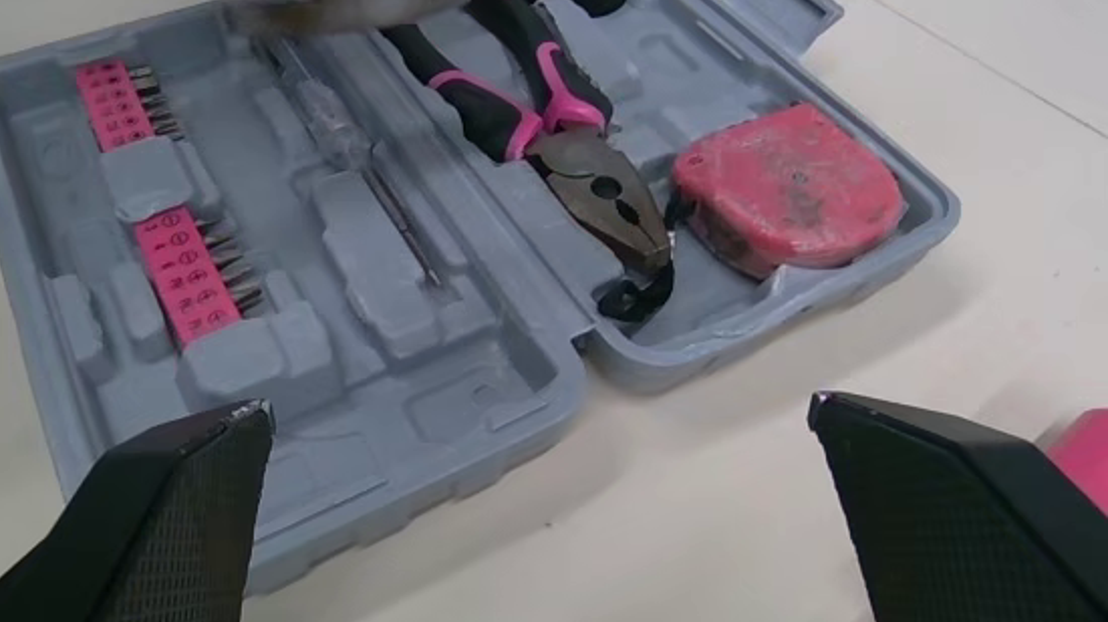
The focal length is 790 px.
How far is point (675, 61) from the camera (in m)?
0.278
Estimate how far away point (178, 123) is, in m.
0.254
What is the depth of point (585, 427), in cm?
20.4
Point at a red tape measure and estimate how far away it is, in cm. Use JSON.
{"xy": [784, 198], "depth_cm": 22.6}
